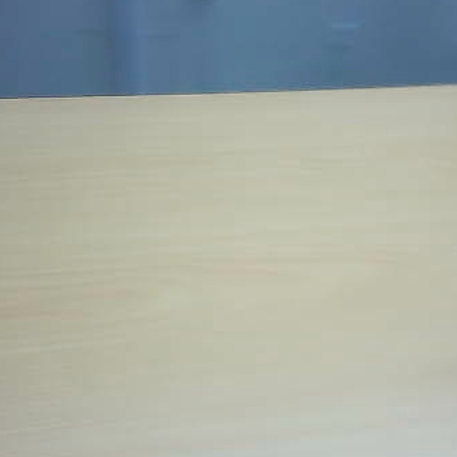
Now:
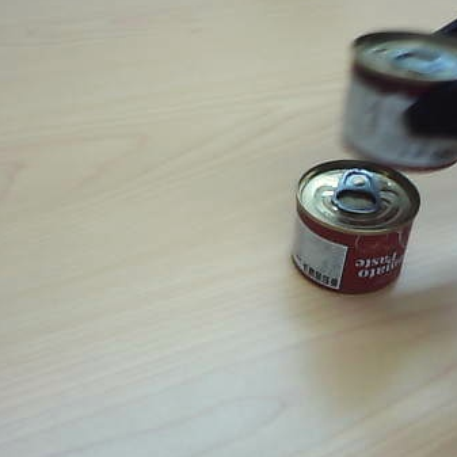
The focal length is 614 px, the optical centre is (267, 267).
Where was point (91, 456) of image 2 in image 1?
out of view
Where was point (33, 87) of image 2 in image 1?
[302, 205]
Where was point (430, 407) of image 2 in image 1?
out of view
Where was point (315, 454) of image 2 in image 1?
out of view
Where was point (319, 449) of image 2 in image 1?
out of view
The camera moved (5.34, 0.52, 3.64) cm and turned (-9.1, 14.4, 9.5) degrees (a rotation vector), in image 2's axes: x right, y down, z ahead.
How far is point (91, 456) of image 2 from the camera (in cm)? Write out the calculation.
Match in image 1: out of view, so can't triangulate
Depth: about 21.6 cm
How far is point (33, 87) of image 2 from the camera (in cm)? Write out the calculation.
Match in image 1: (302, 205)
Lens distortion: small
With the camera's turn undone = (302, 205) rotated by (9.1, -14.4, -9.5) degrees = (125, 110)
Disparity in x = 125 - 33 = 92 px
Pixels from centre = 125 - 267 = -142 px
Depth = (focal length * move right - pixels from centre * move ahead) / disparity = (614 * 5.34 - (-142) * 3.64) / 92 = (3278.76 - (-516.88)) / 92 = 3795.64 / 92 = 41.3 cm
